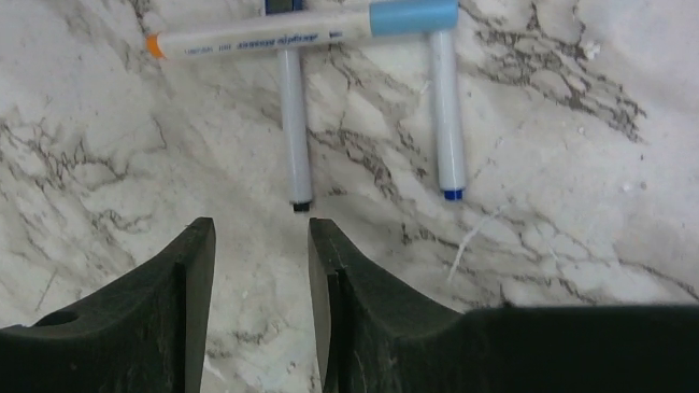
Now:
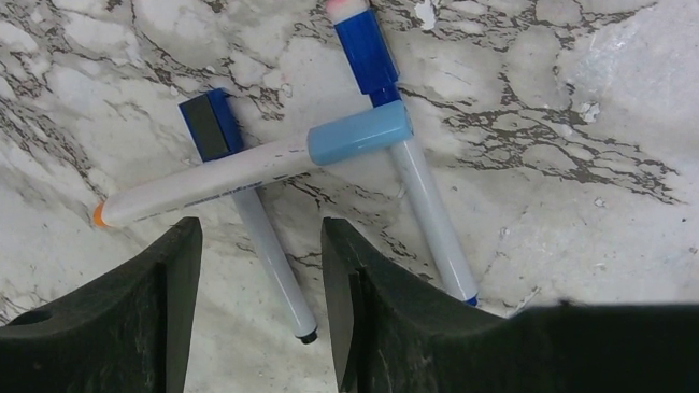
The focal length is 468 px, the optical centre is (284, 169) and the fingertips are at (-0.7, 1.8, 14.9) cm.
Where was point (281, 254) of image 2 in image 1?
[302, 122]
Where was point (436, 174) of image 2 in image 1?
[458, 77]
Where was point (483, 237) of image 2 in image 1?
[481, 143]
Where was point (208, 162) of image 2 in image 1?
[271, 14]
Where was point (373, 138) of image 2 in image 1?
[427, 13]
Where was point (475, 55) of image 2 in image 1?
out of view
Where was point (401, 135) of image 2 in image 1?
[450, 15]
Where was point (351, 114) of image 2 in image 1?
out of view
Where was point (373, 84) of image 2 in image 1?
out of view
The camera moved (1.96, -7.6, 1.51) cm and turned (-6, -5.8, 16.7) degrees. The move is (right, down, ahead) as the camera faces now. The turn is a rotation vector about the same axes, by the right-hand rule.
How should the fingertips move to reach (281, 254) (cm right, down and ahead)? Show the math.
Match in image 1: (302, 122)
Lens distortion: small
Without the rotation = (302, 122) rotated by (6, 5.8, -16.7) degrees = (328, 62)
Shift in y = 62 − 254 = -192 px
Pixels from centre = 62 − 169 = -107 px
Depth = (focal length × move down − pixels from centre × move ahead) ÷ shift = (468 × (-7.6) − (-107) × 1.51) ÷ (-192) = (-3556.8 − (-161.57)) ÷ (-192) = -3395.23 ÷ (-192) = 17.7 cm
Right of the camera = (x − centre x) × depth ÷ focal length = (281 − 284) × 17.7 ÷ 468 = -0.1 cm
Down from the camera = (y − centre y) × depth ÷ focal length = (254 − 169) × 17.7 ÷ 468 = 3.2 cm
From the fingertips = (right, down, depth) − fingertips = (-0.1, 3.2, 17.7) − (-0.7, 1.8, 14.9) = (0.6, 1.4, 2.8) cm
Between the fingers? no
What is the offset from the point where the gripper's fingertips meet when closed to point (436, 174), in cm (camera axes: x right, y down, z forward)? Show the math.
Match in image 1: (458, 77)
Lens distortion: small
Without the rotation = (458, 77) rotated by (6, 5.8, -16.7) degrees = (476, -37)
Shift in y = -37 − 174 = -211 px
Pixels from centre = -37 − 169 = -206 px
Depth = (focal length × move down − pixels from centre × move ahead) ÷ shift = (468 × (-7.6) − (-206) × 1.51) ÷ (-211) = (-3556.8 − (-311.06)) ÷ (-211) = -3245.74 ÷ (-211) = 15.4 cm
Right of the camera = (x − centre x) × depth ÷ focal length = (436 − 284) × 15.4 ÷ 468 = 5.0 cm
Down from the camera = (y − centre y) × depth ÷ focal length = (174 − 169) × 15.4 ÷ 468 = 0.2 cm
From the fingertips = (right, down, depth) − fingertips = (5.0, 0.2, 15.4) − (-0.7, 1.8, 14.9) = (5.7, -1.6, 0.5) cm
Between the fingers? no
